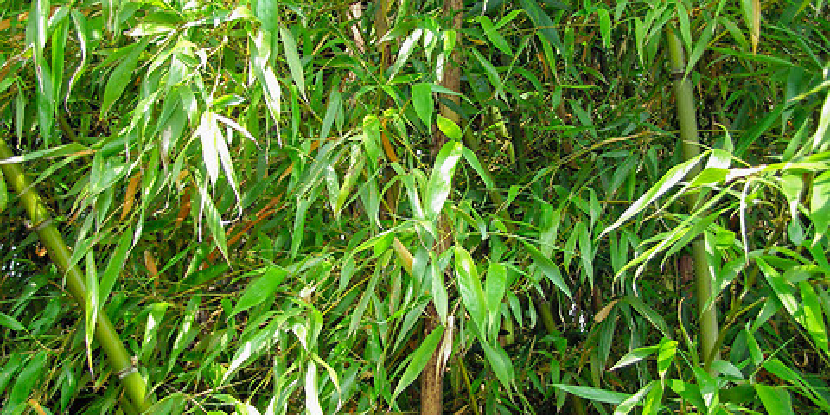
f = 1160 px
object length the green leaf at pixel (656, 191) = 0.2 meters
nearest pick (the bamboo culm segment at pixel (694, 201), the green leaf at pixel (656, 191)) = The green leaf
